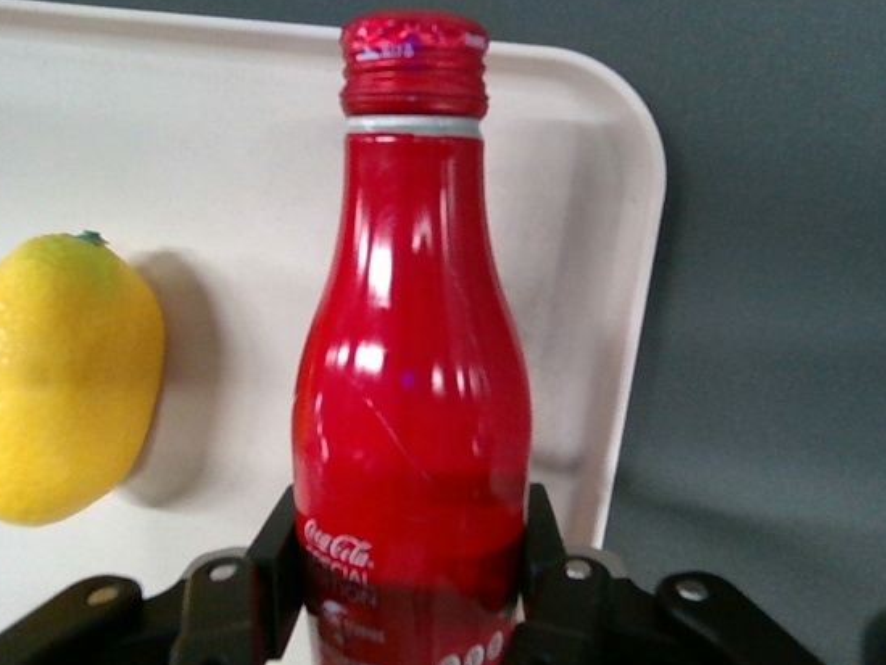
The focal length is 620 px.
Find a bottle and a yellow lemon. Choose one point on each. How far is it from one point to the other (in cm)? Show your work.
Bottle: at (413, 384), depth ≈ 10.4 cm
Yellow lemon: at (45, 380), depth ≈ 15.2 cm
Difference across the image ≈ 9.4 cm
Depth difference = 15.2 - 10.4 = 4.8 cm
Total distance = √(difference across the image² + depth difference²) = √(9.4² + 4.8²) = 10.6 cm
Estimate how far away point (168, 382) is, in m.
0.202
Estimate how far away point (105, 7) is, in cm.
20.7
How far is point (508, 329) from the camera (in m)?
0.114
